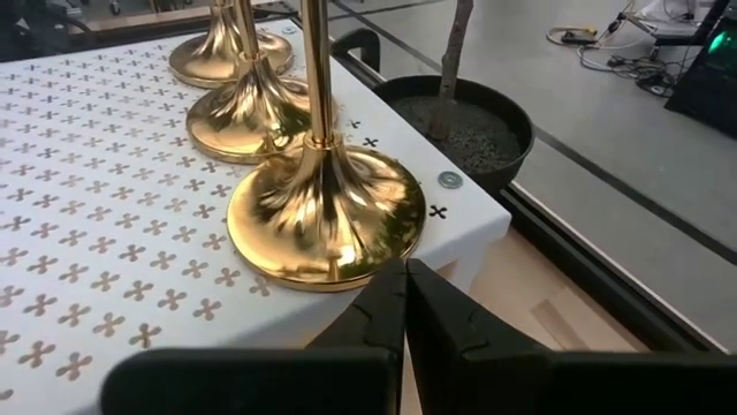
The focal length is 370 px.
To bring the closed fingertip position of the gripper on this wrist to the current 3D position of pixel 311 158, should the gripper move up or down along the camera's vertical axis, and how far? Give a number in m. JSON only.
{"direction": "up", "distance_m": 0.035}

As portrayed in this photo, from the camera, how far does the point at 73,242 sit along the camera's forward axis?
11.9 centimetres

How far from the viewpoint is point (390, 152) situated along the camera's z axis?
0.16m

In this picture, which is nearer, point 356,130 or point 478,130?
point 356,130

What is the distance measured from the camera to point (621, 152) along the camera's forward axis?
1880mm

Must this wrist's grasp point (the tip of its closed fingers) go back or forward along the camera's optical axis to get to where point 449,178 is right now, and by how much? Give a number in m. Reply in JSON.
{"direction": "forward", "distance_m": 0.037}

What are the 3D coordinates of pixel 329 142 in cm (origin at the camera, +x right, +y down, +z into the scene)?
(-1.3, -2.1, 12.2)

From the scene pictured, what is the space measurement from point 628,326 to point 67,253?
31.5cm

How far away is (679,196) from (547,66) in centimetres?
126.2

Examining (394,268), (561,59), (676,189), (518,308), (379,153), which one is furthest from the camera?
(561,59)

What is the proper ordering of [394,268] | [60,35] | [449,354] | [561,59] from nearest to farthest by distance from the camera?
[449,354]
[394,268]
[60,35]
[561,59]

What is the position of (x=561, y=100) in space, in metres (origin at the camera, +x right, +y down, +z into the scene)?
(1.148, -0.639, 2.211)

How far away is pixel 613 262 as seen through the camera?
277 mm

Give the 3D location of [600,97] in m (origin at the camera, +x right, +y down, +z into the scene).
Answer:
(1.414, -0.676, 2.259)

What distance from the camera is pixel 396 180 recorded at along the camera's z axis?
13.7 cm

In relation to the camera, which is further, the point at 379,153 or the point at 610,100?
the point at 610,100

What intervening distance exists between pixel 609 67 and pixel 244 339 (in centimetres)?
312.2

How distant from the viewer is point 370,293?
80 mm

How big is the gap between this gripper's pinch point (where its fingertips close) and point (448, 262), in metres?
0.03

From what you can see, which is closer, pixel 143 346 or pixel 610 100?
pixel 143 346

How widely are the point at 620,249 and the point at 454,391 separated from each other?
1691mm

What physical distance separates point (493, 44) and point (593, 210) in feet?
5.44

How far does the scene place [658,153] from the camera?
6.176 feet

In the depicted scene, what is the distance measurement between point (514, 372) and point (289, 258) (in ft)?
0.27

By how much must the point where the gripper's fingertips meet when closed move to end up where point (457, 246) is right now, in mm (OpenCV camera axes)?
(20, -5, 20)

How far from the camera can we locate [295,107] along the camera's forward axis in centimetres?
16.3

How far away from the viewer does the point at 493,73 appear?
2413 mm
